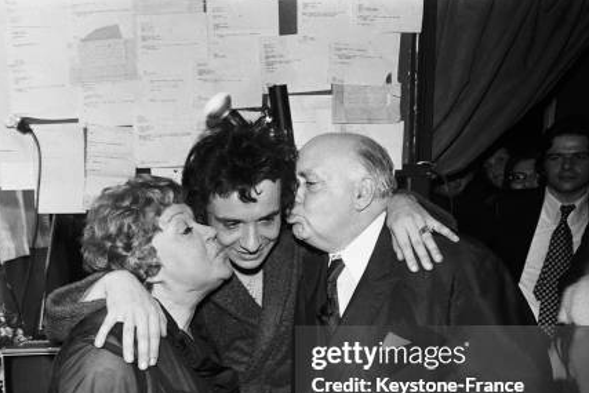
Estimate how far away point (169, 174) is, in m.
2.17
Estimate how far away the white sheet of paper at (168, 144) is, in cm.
214.5
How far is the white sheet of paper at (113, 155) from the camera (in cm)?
216.4
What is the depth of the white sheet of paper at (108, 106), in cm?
212.5
